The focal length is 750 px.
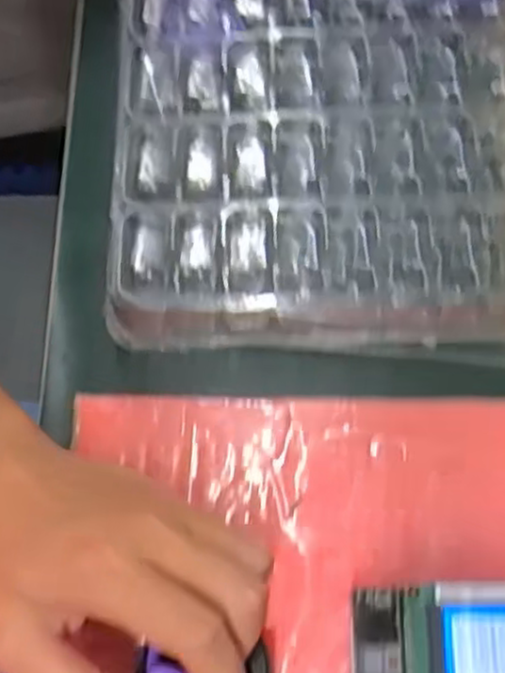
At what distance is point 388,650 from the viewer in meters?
0.300

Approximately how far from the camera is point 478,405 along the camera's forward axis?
1.209ft

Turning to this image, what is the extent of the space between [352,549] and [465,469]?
68mm

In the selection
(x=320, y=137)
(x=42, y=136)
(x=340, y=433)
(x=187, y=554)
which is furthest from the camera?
(x=42, y=136)

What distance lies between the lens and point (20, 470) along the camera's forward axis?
0.325 metres

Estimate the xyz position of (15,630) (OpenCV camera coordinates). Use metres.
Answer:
(-0.093, 0.115, 0.284)

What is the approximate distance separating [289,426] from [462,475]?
87 millimetres

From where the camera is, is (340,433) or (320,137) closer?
(340,433)

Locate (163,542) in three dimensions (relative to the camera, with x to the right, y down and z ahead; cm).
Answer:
(-3.5, 8.2, 29.0)

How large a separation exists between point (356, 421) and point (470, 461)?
0.193 feet

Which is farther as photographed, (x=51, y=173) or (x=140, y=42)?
(x=51, y=173)

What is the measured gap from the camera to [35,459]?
1.103 feet

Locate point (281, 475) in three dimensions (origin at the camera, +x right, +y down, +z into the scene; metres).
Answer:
(0.014, 0.069, 0.361)

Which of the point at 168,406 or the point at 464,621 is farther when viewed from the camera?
the point at 168,406

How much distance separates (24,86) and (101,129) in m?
0.607

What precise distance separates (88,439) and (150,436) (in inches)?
1.22

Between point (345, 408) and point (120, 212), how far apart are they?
144mm

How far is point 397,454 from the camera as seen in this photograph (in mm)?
362

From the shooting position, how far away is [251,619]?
0.925 feet

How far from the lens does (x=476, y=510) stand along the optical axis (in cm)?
34.6

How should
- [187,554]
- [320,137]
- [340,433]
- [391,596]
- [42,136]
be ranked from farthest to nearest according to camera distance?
[42,136] → [320,137] → [340,433] → [391,596] → [187,554]

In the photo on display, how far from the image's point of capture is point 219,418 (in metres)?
0.373

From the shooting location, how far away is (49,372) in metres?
0.394
